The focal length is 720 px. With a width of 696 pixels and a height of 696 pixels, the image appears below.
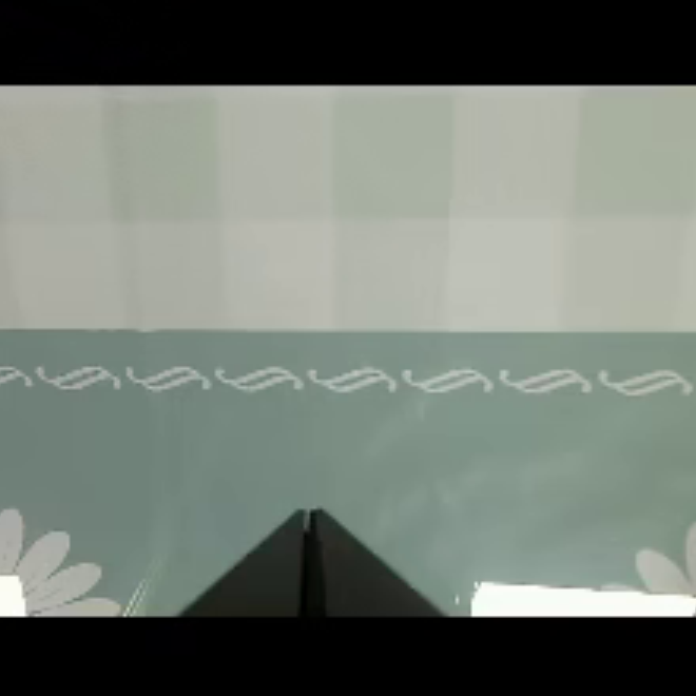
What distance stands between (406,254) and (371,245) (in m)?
0.014

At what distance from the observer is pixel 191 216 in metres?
0.283

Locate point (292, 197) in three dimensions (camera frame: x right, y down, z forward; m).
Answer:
(-0.021, -0.057, 0.280)

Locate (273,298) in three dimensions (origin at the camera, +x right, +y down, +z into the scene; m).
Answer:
(-0.030, -0.020, 0.293)

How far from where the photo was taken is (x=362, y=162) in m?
0.276

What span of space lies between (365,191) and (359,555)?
6.30 inches

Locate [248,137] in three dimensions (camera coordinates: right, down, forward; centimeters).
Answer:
(-3.7, -7.8, 27.4)

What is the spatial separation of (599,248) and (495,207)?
0.043m

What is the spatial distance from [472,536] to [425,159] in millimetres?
161

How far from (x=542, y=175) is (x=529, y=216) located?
15 millimetres

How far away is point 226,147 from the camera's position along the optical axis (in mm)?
275

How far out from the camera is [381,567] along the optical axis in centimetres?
15.3

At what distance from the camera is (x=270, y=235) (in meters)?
0.285

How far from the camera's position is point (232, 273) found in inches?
11.42

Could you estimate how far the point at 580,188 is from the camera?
27.8 centimetres

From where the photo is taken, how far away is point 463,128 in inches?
10.72

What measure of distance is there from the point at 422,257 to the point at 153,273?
4.23 inches

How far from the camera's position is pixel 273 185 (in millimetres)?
279
